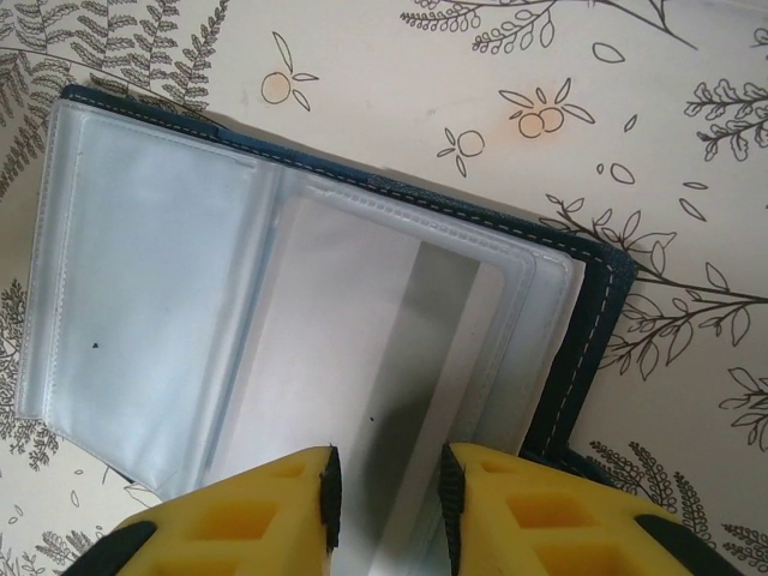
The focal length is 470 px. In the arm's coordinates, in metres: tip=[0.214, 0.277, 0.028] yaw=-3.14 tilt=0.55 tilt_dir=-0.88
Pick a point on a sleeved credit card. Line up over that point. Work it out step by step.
Sleeved credit card: at (348, 360)
Going straight down, the gripper lands at: (403, 455)
Error right in the image ≈ -0.014 m
Error up in the image ≈ 0.019 m
Image right, in the arm's axes = (cos(yaw), sin(yaw)) = (cos(-3.14), sin(-3.14)) = (-1.000, -0.002)
Image up, in the arm's axes = (-sin(yaw), cos(yaw)) = (0.002, -1.000)
Move = error right × image right + error up × image up = -0.014 × (-1.000, -0.002) + 0.019 × (0.002, -1.000) = (0.014, -0.019) m
New position = tip + move = (0.214, 0.277) + (0.014, -0.019) = (0.228, 0.258) m
Distance to move = √(0.014² + (-0.019)²) = 0.024 m
Lined up before the move (within 0.02 m)? 0.024 ≥ 0.02, so no
